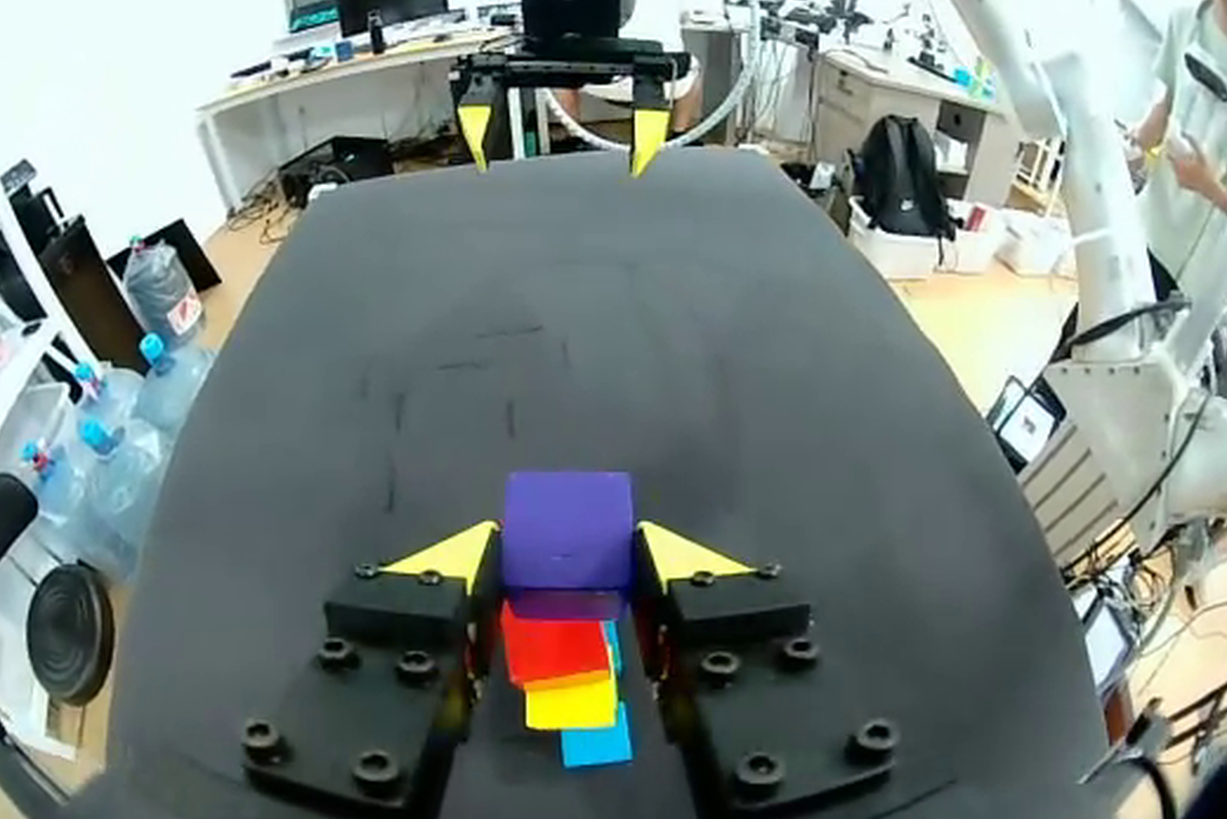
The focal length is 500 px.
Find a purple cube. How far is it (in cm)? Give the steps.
Pixel: (567, 529)
Opposite edges: (503, 531), (633, 531)
Size in pixels = 633 - 503 = 130 px
True size ≈ 2.8 cm
Distance from the camera = focal length · true size / size in pixels = 500 · 2.8 / 130 = 10.8 cm
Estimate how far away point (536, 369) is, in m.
0.38
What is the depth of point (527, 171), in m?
0.65
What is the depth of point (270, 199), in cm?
249.8
